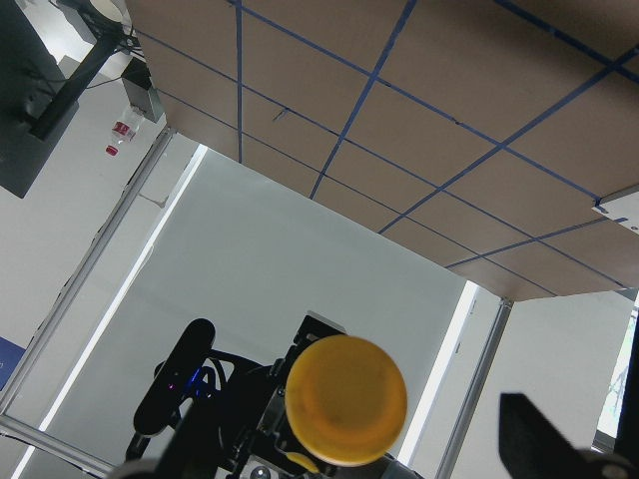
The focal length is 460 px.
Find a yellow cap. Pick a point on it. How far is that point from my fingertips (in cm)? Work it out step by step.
Where the fingertips would meet: at (355, 406), depth ≈ 16.0 cm
Yellow cap: at (344, 384), depth ≈ 20.9 cm
Forward = object depth − fingertip depth = 20.9 − 16.0 = 4.9 cm
Right of the fingertips ≈ -0.1 cm
Down from the fingertips ≈ 0.8 cm
Total distance = √(forward² + right² + down²) = √(4.9² + (-0.1)² + 0.8²) = 5.0 cm
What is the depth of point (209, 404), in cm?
13.8
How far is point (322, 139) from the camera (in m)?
1.025
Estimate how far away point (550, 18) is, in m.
0.514
